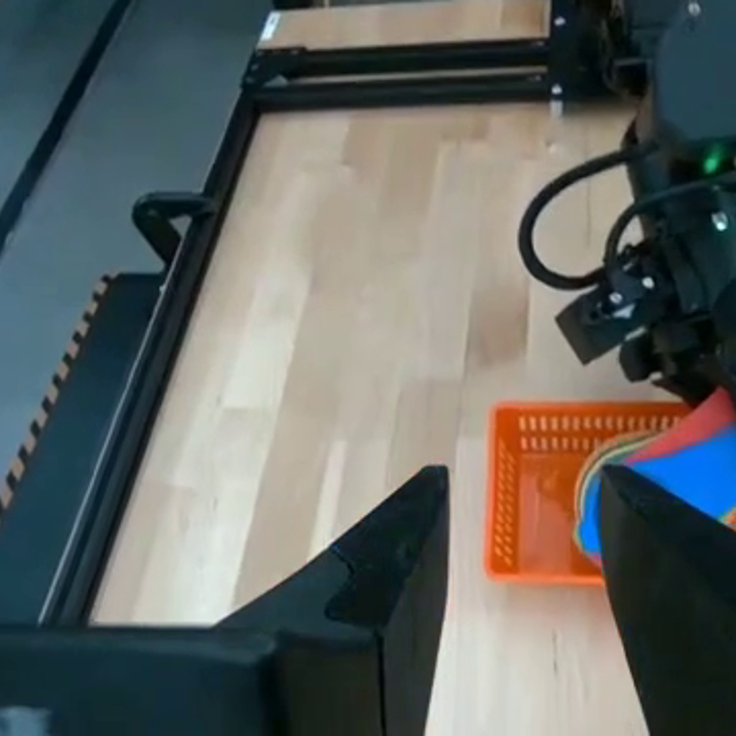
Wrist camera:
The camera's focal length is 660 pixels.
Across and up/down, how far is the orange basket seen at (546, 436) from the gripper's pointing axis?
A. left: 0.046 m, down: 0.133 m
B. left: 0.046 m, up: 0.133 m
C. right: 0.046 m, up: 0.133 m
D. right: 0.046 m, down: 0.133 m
D

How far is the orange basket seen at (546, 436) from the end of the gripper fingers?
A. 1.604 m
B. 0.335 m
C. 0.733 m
B

